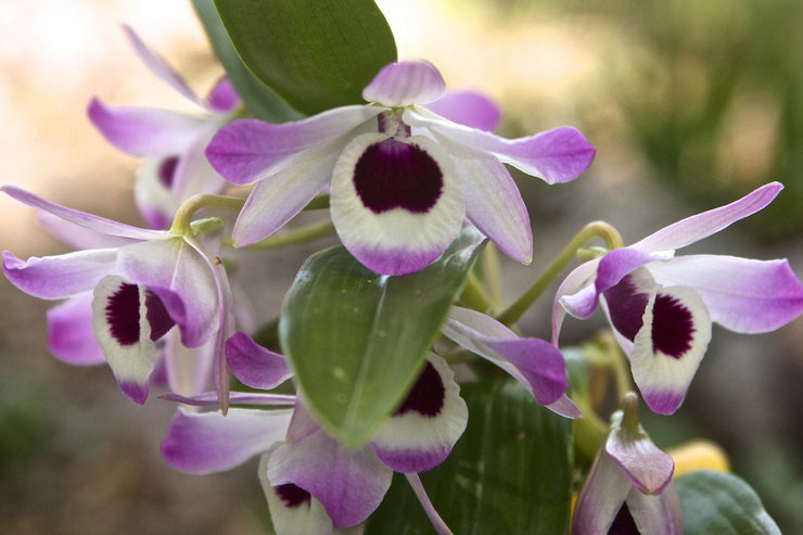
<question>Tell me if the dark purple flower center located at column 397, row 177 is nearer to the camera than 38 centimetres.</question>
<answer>Yes</answer>
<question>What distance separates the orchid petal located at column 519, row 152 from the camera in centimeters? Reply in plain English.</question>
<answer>Approximately 15.9 centimetres.</answer>
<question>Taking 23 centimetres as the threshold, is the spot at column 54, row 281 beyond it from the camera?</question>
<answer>No</answer>
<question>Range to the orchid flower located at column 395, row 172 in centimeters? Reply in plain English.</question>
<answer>Estimated at 16.7 centimetres.</answer>
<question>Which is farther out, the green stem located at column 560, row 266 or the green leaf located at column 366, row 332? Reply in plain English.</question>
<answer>The green stem sits farther back.</answer>
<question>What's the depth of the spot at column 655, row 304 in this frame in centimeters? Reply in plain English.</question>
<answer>16.5 centimetres or so.</answer>
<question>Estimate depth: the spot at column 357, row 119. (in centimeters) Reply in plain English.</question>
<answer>Approximately 16.6 centimetres.</answer>
